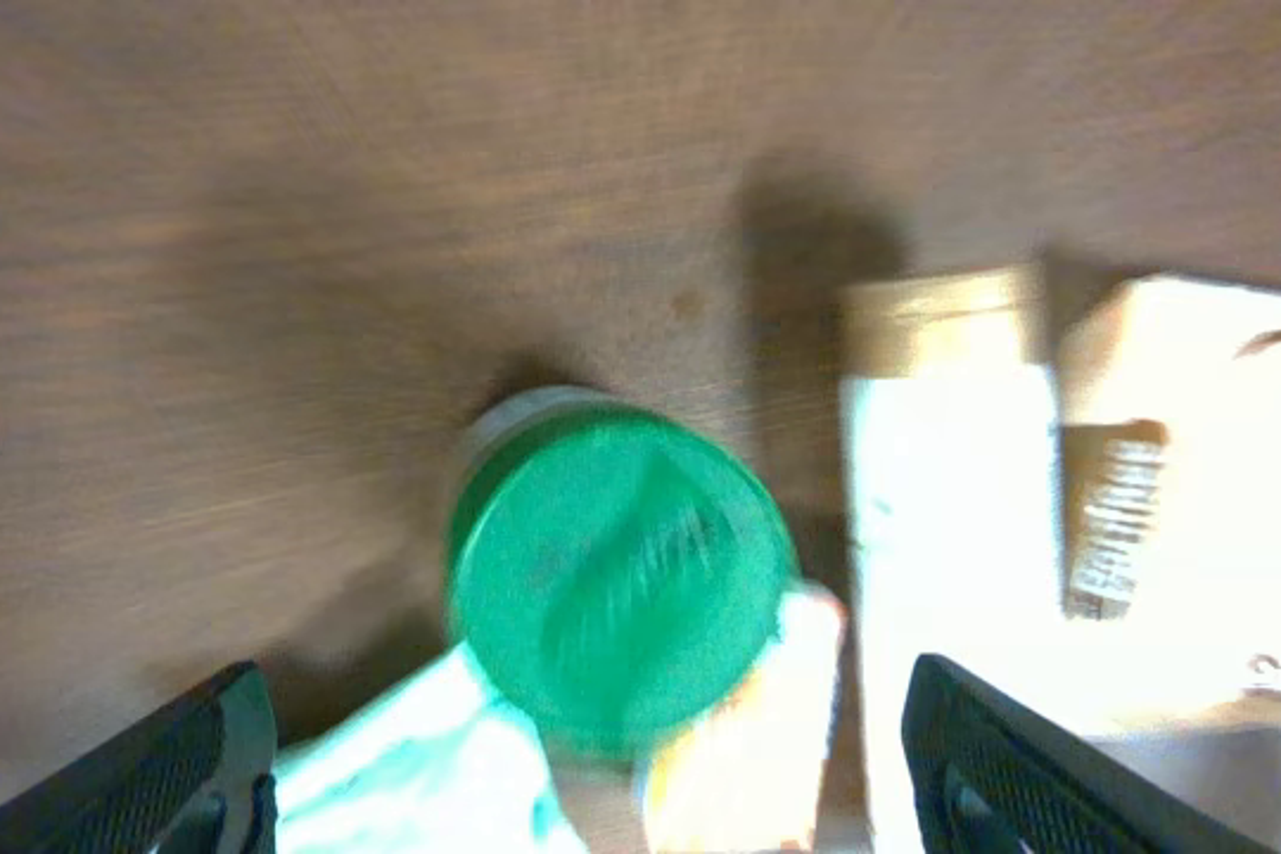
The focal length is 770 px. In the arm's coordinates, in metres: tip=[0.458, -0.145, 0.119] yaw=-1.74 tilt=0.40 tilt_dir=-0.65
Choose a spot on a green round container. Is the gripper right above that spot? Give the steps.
Green round container: pixel (620, 542)
Going straight down, the gripper lands at: (538, 589)
Offset right in the image ≈ 0.015 m
Offset up in the image ≈ 0.009 m
Image right, in the arm's axes = (cos(yaw), sin(yaw)) = (cos(-1.74), sin(-1.74)) = (-0.168, -0.986)
Image up, in the arm's axes = (-sin(yaw), cos(yaw)) = (0.986, -0.168)
Move = offset right × image right + offset up × image up = 0.015 × (-0.168, -0.986) + 0.009 × (0.986, -0.168) = (0.006, -0.016) m
Goal = tip + move = (0.458, -0.145) + (0.006, -0.016) = (0.464, -0.161) m
Distance to move = √(0.006² + (-0.016)²) = 0.017 m
Lined up (within 0.02 m)? 0.017 < 0.02, so yes
